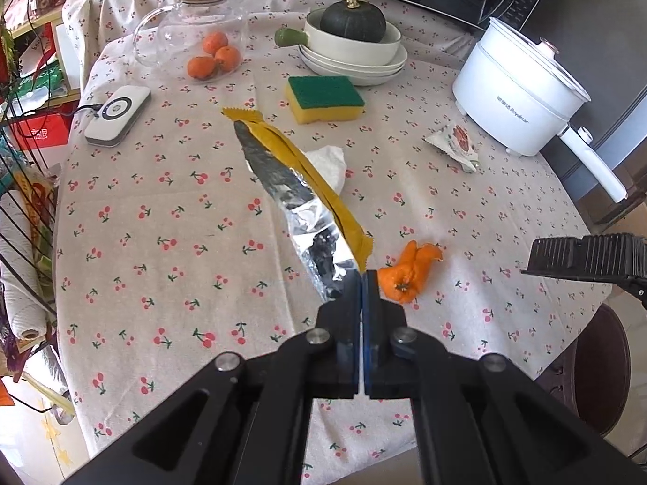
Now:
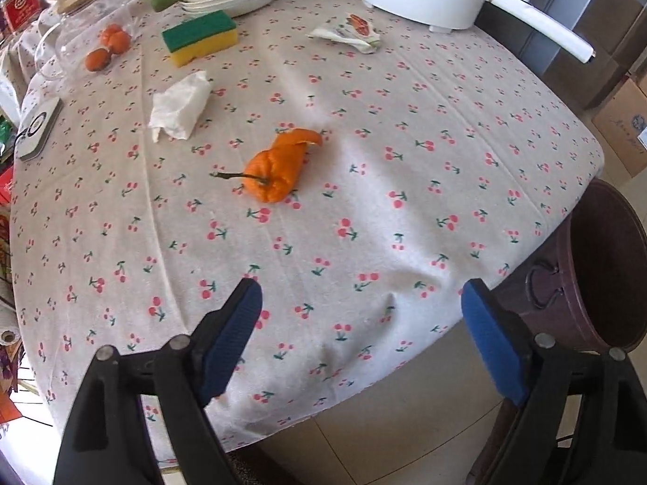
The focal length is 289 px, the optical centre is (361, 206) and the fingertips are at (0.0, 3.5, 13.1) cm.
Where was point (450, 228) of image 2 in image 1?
[514, 340]
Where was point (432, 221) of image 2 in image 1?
[506, 334]
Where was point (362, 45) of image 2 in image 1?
[468, 166]
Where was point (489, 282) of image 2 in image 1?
[532, 377]
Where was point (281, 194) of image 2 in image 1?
[410, 298]
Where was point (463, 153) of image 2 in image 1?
[527, 281]
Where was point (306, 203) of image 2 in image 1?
[423, 305]
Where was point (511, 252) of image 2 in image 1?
[545, 359]
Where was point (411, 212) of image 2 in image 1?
[495, 326]
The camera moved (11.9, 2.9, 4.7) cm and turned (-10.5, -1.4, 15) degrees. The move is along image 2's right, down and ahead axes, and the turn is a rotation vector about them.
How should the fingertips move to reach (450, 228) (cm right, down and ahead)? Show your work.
Match in image 1: (514, 340)
Lens distortion: too large to triangulate
Estimated depth ≈ 20.3 cm
Right of the camera ≈ 6.5 cm
Down from the camera ≈ 1.6 cm
From the fingertips = (right, down, depth) − fingertips = (6.5, 1.6, 20.3) − (0.0, 3.5, 13.1) = (6.5, -1.9, 7.2) cm
Between the fingers? no
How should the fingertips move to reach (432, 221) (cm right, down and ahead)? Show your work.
Match in image 1: (506, 334)
Lens distortion: too large to triangulate
Estimated depth ≈ 20.3 cm
Right of the camera ≈ 5.2 cm
Down from the camera ≈ 1.1 cm
From the fingertips = (right, down, depth) − fingertips = (5.2, 1.1, 20.3) − (0.0, 3.5, 13.1) = (5.2, -2.4, 7.2) cm
Between the fingers? no
